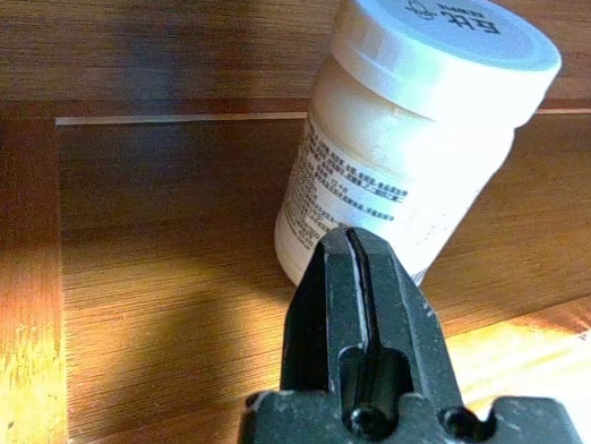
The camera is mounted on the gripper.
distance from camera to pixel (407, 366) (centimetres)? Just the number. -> 6.7
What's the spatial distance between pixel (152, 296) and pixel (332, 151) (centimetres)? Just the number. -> 8.7
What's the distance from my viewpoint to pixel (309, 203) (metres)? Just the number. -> 0.144
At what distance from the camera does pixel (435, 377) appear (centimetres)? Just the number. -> 6.7
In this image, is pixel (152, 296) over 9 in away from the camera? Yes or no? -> No.
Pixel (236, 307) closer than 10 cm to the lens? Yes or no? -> No.
